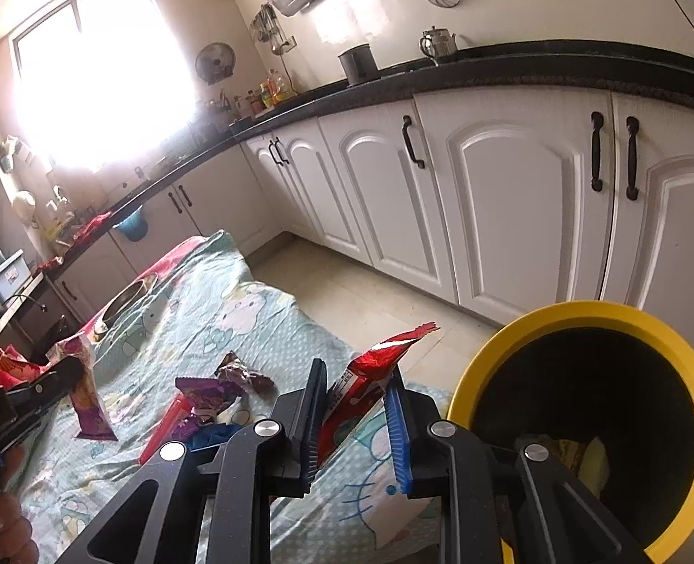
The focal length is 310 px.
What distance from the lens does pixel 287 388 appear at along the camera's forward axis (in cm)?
25.4

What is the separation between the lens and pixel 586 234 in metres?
0.421

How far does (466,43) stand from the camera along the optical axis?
814 millimetres

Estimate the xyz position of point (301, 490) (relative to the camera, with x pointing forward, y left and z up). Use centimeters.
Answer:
(6.6, 1.2, -5.3)

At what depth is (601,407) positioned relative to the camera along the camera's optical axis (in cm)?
26.3

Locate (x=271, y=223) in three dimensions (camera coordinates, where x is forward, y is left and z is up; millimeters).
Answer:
(1763, 441, 340)

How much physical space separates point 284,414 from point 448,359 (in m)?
0.879

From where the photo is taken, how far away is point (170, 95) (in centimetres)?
158.5

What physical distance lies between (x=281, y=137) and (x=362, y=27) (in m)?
0.677

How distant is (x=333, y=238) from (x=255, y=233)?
0.614m

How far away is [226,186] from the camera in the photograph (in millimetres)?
1546

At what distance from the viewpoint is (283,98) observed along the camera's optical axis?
1624mm

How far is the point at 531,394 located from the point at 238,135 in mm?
1587

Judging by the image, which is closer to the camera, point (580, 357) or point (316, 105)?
point (580, 357)

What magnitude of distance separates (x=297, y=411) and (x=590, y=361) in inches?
13.07

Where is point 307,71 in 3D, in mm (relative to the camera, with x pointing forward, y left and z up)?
(1574, 247, 1283)

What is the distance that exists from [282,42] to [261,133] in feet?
3.065

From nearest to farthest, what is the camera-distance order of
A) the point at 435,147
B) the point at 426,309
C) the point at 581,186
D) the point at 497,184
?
the point at 581,186 → the point at 497,184 → the point at 435,147 → the point at 426,309

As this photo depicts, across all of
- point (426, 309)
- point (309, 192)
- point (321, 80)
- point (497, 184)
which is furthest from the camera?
point (321, 80)

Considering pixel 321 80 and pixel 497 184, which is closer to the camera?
pixel 497 184

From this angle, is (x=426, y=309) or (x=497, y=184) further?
(x=426, y=309)

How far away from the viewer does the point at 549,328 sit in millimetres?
261

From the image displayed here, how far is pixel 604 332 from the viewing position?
237 mm
